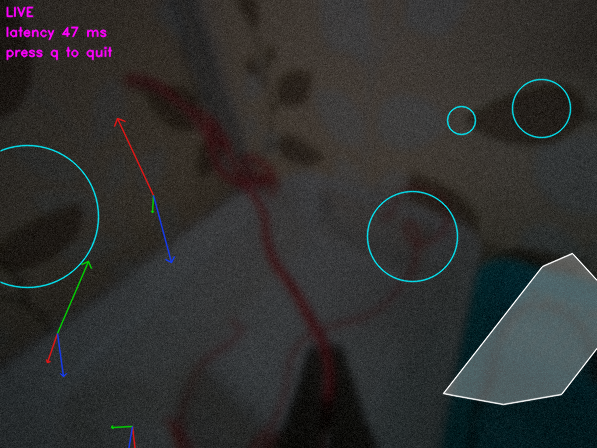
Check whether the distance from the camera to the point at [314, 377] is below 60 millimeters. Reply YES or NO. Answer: NO
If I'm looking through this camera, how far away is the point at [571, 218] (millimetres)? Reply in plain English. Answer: About 223 millimeters.
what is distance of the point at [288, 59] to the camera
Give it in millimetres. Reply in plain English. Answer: Around 345 millimeters.
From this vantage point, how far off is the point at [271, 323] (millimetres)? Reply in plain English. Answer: Close to 336 millimeters.
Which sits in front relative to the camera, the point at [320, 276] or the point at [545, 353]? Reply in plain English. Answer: That's the point at [545, 353].
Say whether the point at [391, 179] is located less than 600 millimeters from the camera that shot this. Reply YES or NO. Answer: YES
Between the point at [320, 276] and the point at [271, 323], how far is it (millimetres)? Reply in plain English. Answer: About 89 millimeters, straight-line.
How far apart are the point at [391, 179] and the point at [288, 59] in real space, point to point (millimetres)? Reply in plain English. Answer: I get 211 millimeters.
